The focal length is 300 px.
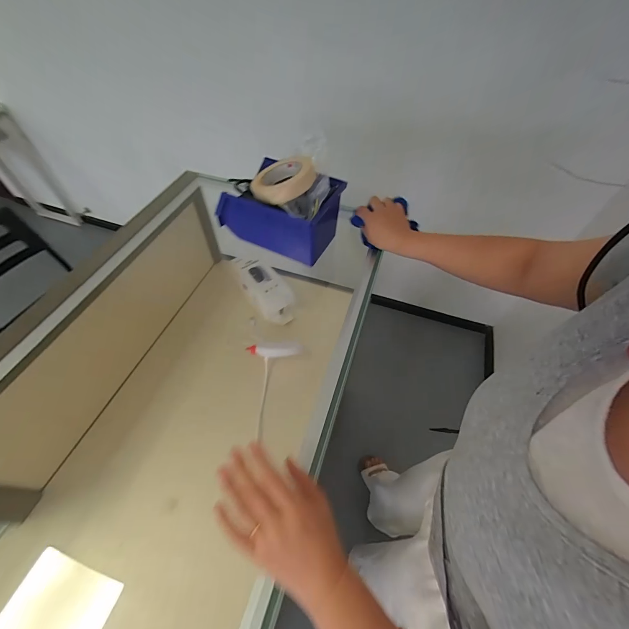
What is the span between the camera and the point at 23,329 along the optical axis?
51.2 centimetres

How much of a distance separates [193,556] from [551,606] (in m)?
0.670

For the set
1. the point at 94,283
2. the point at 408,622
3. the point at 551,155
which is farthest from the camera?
the point at 551,155

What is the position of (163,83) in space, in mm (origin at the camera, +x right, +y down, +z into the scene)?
(-478, -728, 944)

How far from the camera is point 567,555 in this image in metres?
0.158

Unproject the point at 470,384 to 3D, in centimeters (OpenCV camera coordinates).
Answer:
(76.1, 34.1, 145.4)

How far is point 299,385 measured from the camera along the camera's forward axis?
89.7 cm

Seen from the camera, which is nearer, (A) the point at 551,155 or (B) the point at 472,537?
(B) the point at 472,537

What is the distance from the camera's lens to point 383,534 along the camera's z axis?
3.547 feet

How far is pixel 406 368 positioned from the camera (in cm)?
148.8

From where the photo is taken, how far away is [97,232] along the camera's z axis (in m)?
2.156

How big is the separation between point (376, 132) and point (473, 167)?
35.7cm

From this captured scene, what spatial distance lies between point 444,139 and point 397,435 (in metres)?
1.171

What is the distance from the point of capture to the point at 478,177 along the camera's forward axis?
0.903 meters

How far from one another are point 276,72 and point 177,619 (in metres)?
0.979

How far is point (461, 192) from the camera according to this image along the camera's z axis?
0.956 m

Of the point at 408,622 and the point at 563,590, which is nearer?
the point at 563,590

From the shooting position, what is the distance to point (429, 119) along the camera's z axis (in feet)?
2.220

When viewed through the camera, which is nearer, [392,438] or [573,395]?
[573,395]

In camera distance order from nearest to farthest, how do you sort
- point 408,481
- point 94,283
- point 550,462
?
1. point 550,462
2. point 94,283
3. point 408,481

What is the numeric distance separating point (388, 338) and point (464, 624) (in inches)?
48.92

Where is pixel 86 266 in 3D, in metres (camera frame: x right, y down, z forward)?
(-0.453, -0.094, 0.594)

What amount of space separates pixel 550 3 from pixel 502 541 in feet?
2.611
